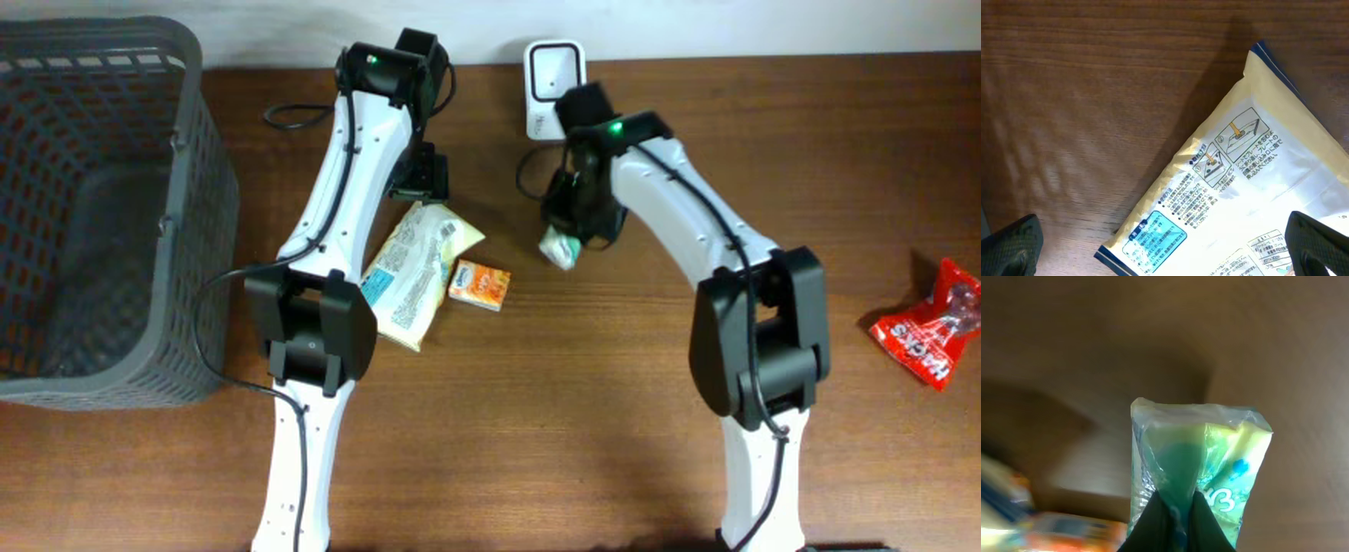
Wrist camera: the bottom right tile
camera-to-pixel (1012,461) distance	7.8 inches.
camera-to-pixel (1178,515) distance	3.0 inches.
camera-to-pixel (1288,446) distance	5.1 inches.
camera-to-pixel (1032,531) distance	7.3 inches.
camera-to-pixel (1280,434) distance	5.1 inches.
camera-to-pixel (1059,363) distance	6.0 inches.
